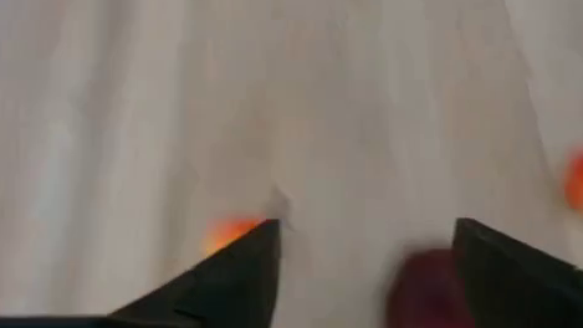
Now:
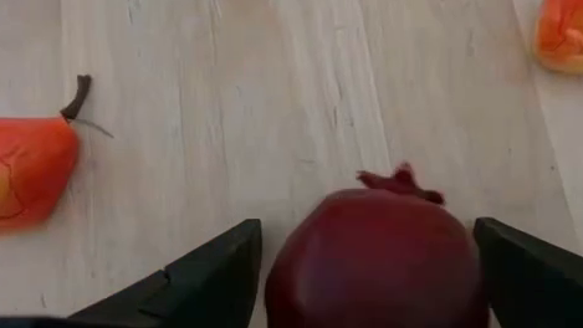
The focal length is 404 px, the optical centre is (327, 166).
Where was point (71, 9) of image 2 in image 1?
[275, 152]
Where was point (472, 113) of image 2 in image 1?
[521, 237]
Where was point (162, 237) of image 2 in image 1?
[322, 296]
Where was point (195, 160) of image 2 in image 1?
[345, 251]
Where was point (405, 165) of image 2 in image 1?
hidden
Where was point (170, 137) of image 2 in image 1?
[330, 235]
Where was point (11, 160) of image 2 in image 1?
hidden
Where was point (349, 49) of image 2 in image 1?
[442, 189]
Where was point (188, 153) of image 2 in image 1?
[340, 246]
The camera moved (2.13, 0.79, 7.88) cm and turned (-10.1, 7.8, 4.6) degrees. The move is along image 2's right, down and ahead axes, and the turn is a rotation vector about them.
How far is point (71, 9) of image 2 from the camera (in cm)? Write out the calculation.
In image 1: (275, 152)
Lens distortion: small
With the camera's turn undone = (275, 152) rotated by (10.1, -7.8, -4.6) degrees = (212, 85)
Disparity in x = 212 - 71 = 141 px
Pixels from centre = 212 - 327 = -115 px
Depth = (focal length * move right - pixels from centre * move ahead) / disparity = (404 * 2.13 - (-115) * 7.88) / 141 = (860.52 - (-906.2)) / 141 = 1766.72 / 141 = 12.5 cm
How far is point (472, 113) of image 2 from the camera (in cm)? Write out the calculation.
In image 1: (521, 237)
Lens distortion: small
With the camera's turn undone = (521, 237) rotated by (10.1, -7.8, -4.6) degrees = (457, 151)
Disparity in y = 151 - 113 = 38 px
Pixels from centre = 151 - 166 = -15 px
Depth = (focal length * move down - pixels from centre * move ahead) / disparity = (404 * 0.79 - (-15) * 7.88) / 38 = (319.16 - (-118.2)) / 38 = 437.36 / 38 = 11.5 cm
